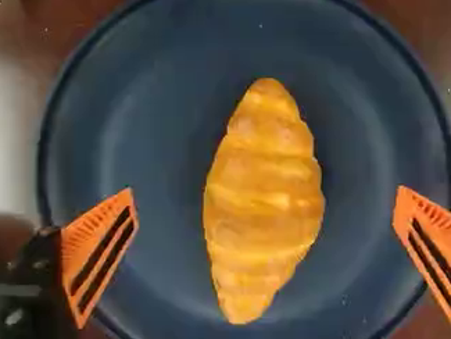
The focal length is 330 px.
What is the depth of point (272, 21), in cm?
19.2
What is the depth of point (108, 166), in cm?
21.3
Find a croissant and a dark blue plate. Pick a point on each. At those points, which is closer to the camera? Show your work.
Croissant: pixel (265, 203), depth: about 16.6 cm
Dark blue plate: pixel (145, 96), depth: about 20.6 cm
Comparison: 16.6 < 20.6
Closer to the camera: croissant
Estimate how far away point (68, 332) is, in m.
0.115
